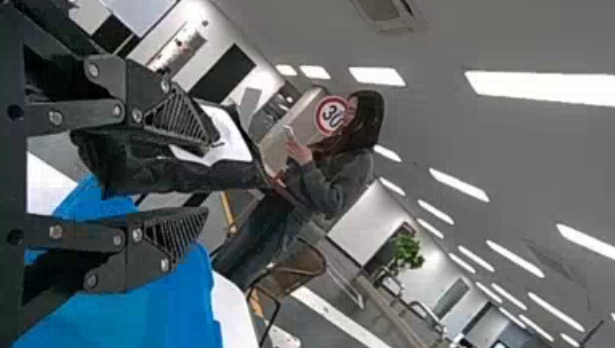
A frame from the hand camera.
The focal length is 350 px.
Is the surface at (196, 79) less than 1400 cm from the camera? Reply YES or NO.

YES

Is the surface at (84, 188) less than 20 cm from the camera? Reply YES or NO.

NO

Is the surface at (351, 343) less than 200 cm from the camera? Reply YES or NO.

NO

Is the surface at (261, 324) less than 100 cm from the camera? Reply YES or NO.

NO

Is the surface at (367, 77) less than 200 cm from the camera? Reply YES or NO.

NO

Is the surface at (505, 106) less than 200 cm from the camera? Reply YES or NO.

NO

